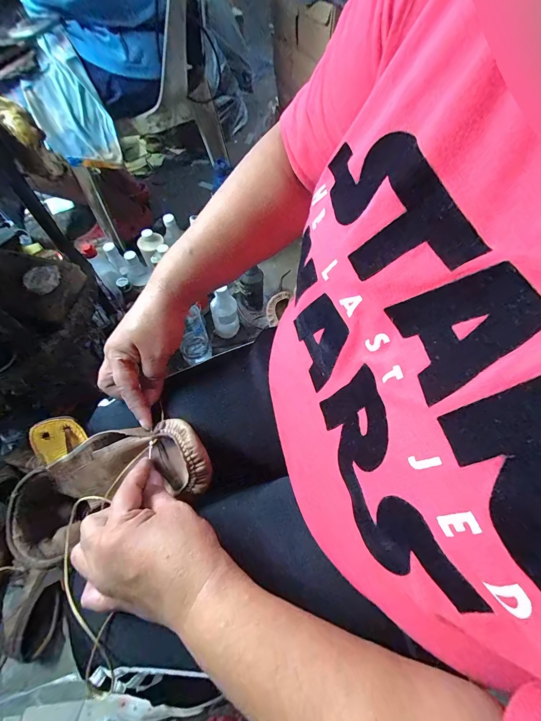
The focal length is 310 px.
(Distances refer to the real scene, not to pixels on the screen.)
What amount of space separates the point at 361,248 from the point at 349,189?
38mm

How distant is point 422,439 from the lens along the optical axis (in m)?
0.127

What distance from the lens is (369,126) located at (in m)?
0.171

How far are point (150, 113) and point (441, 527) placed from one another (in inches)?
36.96

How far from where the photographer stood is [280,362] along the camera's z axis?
26.6 cm

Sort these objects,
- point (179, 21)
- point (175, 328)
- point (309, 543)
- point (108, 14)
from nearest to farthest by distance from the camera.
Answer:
1. point (309, 543)
2. point (175, 328)
3. point (108, 14)
4. point (179, 21)

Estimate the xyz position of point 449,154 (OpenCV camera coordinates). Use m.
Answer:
(0.078, -0.089, 0.135)

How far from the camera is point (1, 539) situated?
58.5cm

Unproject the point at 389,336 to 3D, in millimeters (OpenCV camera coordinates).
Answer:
(60, -12, 158)

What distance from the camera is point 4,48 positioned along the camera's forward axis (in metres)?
0.581

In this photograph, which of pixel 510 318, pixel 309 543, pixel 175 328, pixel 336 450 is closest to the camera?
pixel 510 318

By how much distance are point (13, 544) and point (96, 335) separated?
363 mm

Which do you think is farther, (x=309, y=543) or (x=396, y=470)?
(x=309, y=543)

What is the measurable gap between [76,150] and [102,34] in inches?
8.66

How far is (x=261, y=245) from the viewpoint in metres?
0.321

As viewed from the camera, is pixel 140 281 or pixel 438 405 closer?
pixel 438 405

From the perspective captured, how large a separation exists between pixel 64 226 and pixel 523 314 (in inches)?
56.48

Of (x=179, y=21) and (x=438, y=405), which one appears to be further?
(x=179, y=21)

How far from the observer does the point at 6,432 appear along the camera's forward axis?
0.682m

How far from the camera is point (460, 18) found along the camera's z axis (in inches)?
5.12

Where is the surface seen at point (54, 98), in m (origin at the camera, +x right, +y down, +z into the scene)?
(-0.445, -0.539, 0.643)

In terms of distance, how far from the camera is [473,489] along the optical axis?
110 mm

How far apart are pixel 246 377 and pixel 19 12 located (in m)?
0.977
